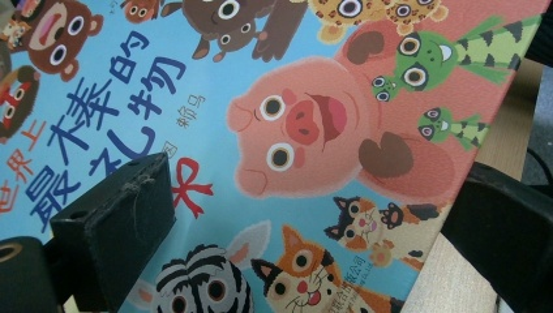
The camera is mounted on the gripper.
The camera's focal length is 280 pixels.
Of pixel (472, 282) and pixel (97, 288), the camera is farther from pixel (472, 282).
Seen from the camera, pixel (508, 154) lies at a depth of 0.21 m.
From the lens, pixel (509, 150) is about 0.21 m away.
